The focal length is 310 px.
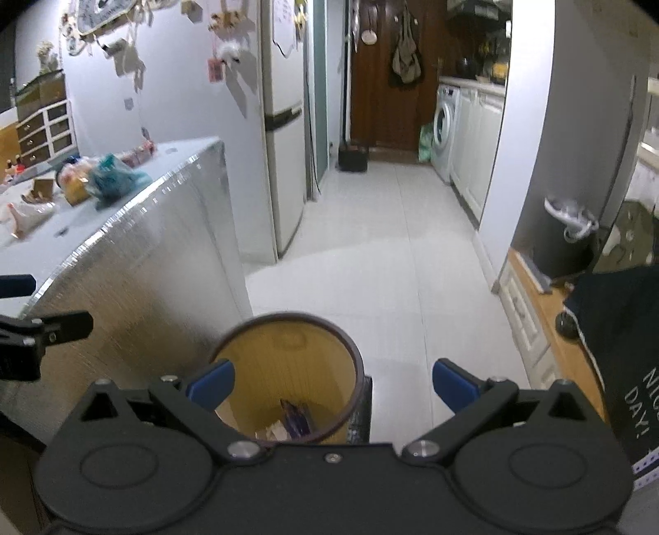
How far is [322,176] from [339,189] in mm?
163

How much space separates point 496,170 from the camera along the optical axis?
4.288 ft

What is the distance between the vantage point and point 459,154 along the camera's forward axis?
6.427 ft

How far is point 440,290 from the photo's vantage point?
4.399ft

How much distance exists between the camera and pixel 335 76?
2301mm

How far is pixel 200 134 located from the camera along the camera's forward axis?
1.066m

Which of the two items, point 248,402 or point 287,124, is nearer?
point 248,402

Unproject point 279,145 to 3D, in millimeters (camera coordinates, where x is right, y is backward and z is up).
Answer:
(-249, -1205, 600)

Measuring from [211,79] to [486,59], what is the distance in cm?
257.4

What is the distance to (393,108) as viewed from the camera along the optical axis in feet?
8.736

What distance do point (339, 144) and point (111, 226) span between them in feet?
7.983

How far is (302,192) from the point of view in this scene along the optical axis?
1.744m

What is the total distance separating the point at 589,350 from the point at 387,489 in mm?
1009

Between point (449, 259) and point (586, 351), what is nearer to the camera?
point (586, 351)

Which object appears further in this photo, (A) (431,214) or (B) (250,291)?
(A) (431,214)

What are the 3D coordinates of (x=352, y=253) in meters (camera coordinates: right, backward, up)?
(0.074, -1.544, 0.161)

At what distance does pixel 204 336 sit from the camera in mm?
566

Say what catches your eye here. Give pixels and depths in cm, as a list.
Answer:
- foil-clad table (136, 264): 36.0 cm
- blue wrapper (295, 418): 58.3 cm
